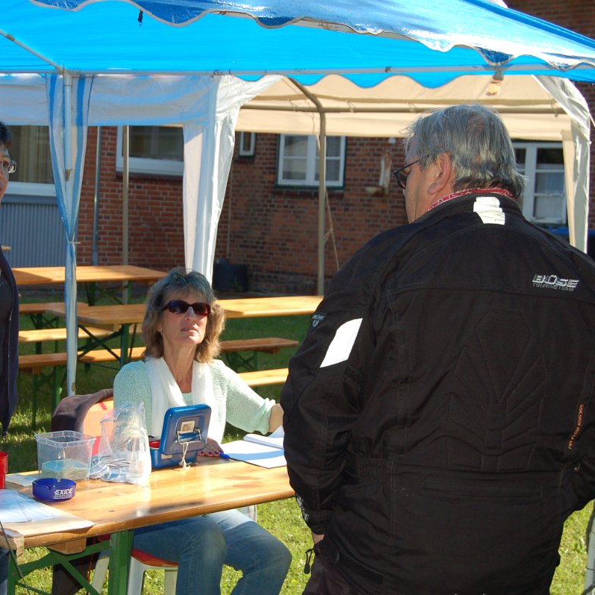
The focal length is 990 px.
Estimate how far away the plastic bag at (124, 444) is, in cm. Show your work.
Endpoints: (127, 405), (127, 483)
Actual size ≈ 25.8 cm
Size in the image = 483 - 405 = 78 px
Distance from the camera = focal length · actual size / size in the image = 990 · 25.8 / 78 = 327.5 cm
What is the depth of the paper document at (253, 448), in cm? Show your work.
Endpoints: (221, 456), (283, 445)
Actual size ≈ 23.6 cm
Size in the image = √((283 - 221)² + (456 - 445)²) = 63 px
Distance from the camera = focal length · actual size / size in the image = 990 · 23.6 / 63 = 370.9 cm
